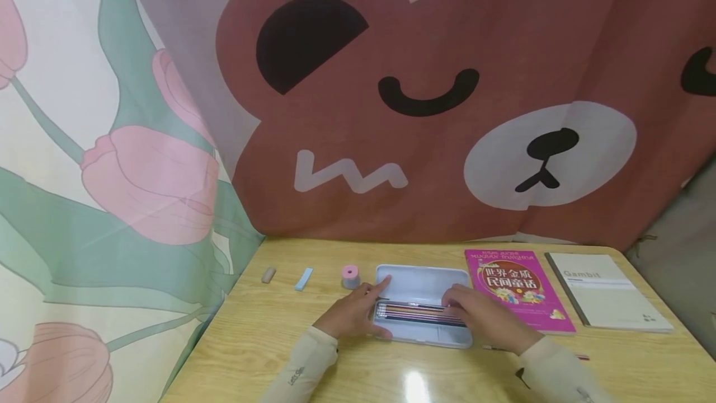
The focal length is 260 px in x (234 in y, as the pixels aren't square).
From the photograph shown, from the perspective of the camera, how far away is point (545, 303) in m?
0.574

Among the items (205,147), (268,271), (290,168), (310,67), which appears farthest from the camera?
(268,271)

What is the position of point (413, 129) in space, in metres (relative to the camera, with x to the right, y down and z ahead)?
(0.124, -0.172, 0.567)

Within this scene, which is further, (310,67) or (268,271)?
(268,271)

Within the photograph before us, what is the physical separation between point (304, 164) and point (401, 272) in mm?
367

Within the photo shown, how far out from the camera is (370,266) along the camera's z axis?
0.710 metres

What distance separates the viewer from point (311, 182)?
685 mm

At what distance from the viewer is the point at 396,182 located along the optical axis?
650mm

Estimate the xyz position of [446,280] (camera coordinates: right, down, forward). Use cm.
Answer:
(20.3, 19.3, 58.7)

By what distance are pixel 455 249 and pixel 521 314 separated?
0.744 feet

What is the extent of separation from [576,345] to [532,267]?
19.3 centimetres

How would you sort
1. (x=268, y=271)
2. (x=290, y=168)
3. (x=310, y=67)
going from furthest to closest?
(x=268, y=271) → (x=290, y=168) → (x=310, y=67)

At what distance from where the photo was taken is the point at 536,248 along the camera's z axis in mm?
707

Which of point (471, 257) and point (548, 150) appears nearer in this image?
point (548, 150)

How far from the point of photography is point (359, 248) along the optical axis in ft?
2.574

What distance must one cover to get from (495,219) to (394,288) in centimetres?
33.5

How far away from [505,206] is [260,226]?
27.27 inches

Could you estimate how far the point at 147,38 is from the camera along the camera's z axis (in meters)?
0.467

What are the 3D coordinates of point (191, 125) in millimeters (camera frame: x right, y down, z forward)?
(-339, -175, 546)

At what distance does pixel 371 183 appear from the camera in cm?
66.0

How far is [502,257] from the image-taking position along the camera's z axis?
68.7 cm

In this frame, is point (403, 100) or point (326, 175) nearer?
point (403, 100)

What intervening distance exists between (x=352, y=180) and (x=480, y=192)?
0.311 meters
